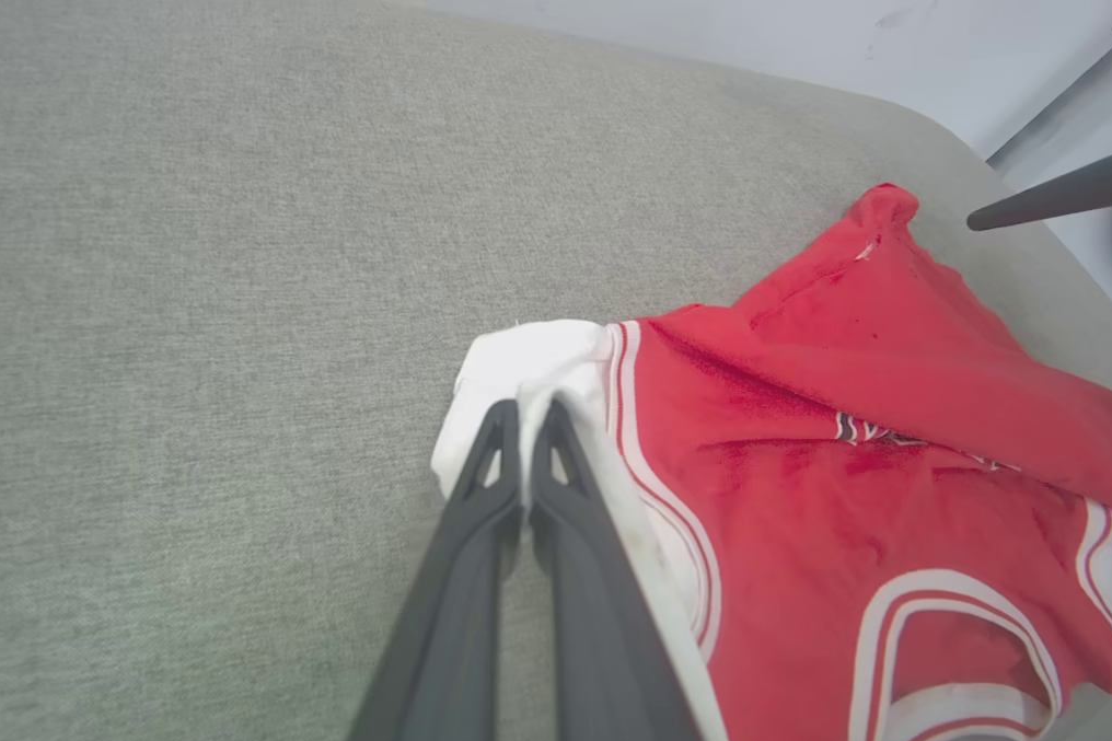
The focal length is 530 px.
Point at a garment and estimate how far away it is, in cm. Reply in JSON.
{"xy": [906, 499], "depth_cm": 21.7}
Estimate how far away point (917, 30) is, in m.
0.693
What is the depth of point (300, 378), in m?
0.176
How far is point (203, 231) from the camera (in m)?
0.193
